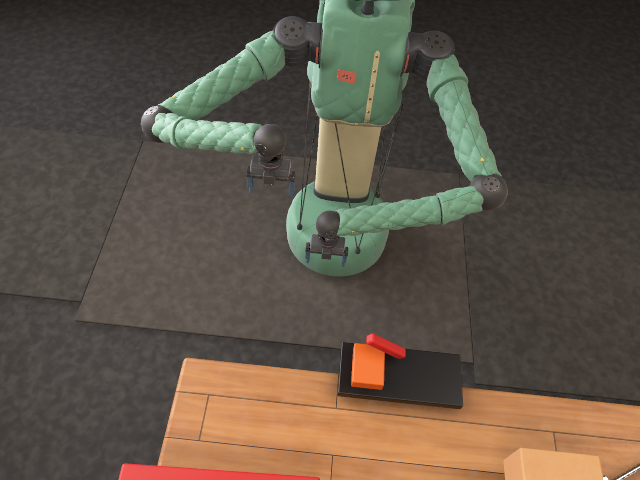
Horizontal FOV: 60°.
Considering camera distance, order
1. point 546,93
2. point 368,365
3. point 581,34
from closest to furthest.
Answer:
point 368,365 → point 546,93 → point 581,34

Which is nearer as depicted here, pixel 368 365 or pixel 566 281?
pixel 368 365

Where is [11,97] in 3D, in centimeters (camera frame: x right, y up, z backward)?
(-194.0, 89.6, -345.4)

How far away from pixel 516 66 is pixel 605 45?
803 millimetres

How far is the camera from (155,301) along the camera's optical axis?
2680 millimetres

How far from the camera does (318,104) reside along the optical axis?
79.88 inches

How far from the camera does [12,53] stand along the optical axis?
369.6 centimetres

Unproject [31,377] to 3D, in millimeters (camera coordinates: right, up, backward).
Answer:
(-1285, -612, -2446)

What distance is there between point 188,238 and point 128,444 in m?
1.057

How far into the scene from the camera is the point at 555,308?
9.134 feet

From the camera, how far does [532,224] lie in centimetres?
308.8

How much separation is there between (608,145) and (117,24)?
345.6 centimetres

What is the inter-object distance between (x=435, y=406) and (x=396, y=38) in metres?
1.174

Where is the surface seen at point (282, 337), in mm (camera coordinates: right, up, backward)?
(-178, -463, -2609)

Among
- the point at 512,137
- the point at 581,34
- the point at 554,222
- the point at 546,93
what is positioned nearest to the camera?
the point at 554,222

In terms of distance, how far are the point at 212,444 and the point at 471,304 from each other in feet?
5.456

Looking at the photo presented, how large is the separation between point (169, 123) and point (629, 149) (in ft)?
10.008

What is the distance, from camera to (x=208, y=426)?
1.537m

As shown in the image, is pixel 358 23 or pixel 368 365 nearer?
pixel 368 365

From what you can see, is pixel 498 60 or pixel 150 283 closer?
pixel 150 283

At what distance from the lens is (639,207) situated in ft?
10.516

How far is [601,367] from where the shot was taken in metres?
2.613

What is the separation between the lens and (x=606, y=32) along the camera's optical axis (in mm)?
4229
